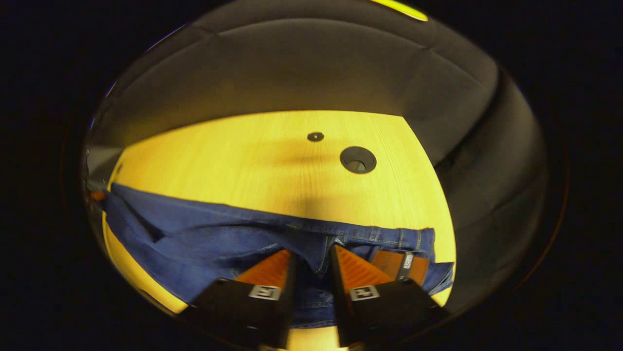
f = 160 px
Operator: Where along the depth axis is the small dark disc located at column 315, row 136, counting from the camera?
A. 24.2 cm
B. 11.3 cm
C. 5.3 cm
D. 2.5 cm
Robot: A
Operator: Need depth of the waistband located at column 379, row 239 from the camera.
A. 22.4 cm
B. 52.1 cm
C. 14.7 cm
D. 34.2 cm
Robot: C
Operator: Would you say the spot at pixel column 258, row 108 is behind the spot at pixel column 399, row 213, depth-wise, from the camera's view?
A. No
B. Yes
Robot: B
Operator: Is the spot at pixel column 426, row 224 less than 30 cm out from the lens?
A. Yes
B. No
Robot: A
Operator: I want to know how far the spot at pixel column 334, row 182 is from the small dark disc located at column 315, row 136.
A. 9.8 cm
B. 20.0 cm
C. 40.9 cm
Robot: A
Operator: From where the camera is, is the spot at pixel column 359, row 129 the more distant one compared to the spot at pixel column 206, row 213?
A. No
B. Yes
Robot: B
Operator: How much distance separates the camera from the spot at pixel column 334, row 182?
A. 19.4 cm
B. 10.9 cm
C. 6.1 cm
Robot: A
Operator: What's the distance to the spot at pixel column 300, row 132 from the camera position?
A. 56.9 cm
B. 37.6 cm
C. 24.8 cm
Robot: C
